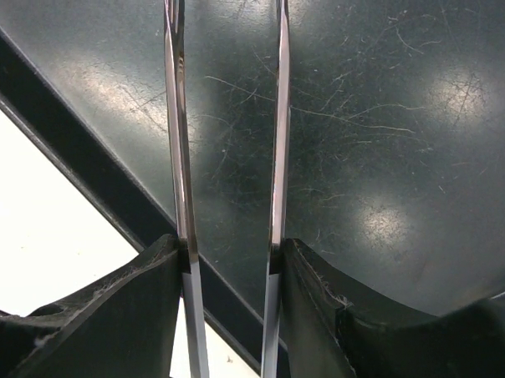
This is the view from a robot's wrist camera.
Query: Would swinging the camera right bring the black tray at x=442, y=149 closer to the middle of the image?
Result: Yes.
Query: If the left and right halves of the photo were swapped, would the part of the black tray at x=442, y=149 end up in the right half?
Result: No.
